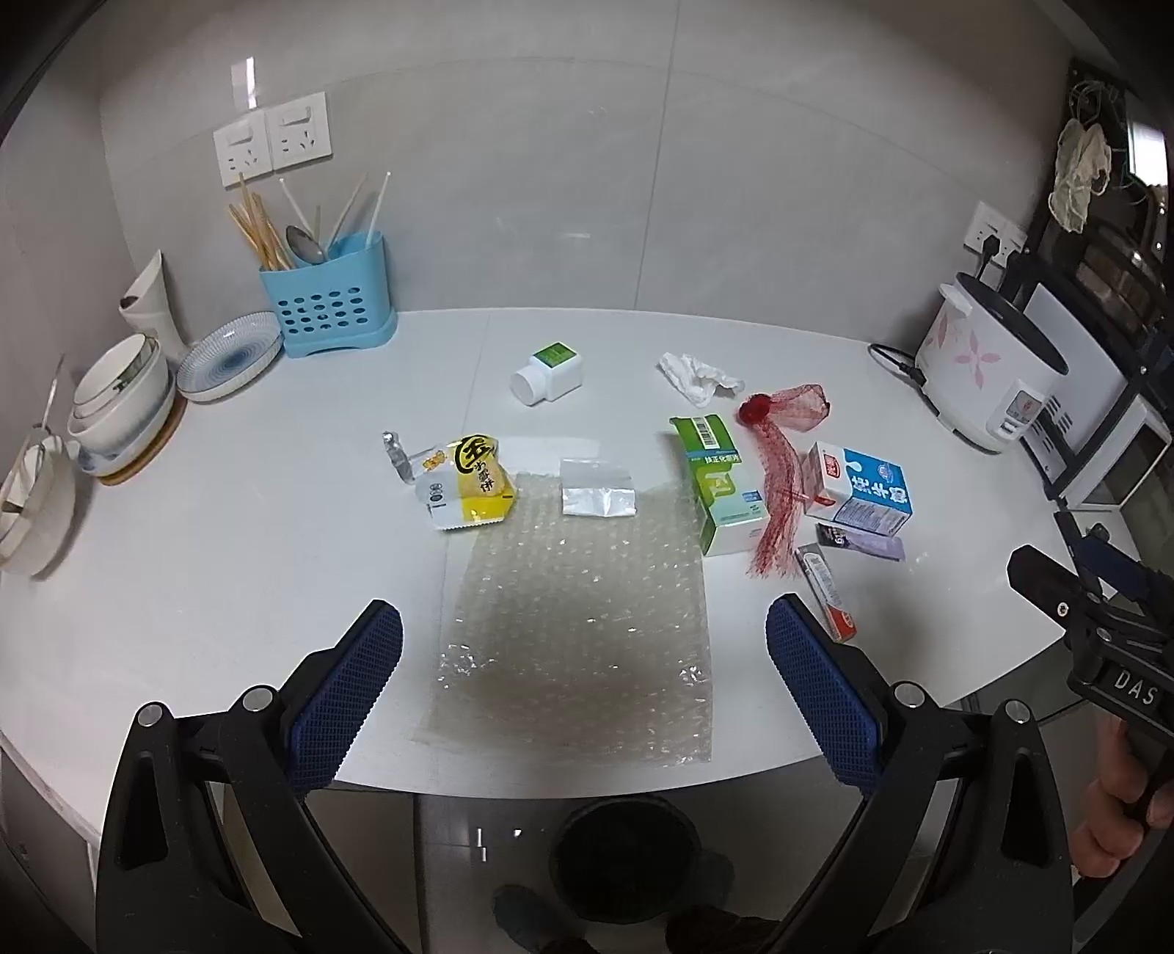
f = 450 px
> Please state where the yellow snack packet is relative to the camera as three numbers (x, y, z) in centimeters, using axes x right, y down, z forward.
[-8.8, -0.1, 36.1]
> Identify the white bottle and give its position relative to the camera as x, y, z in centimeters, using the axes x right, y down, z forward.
[-3.0, -10.7, 43.3]
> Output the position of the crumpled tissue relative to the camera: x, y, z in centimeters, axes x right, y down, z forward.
[12.7, -12.3, 48.7]
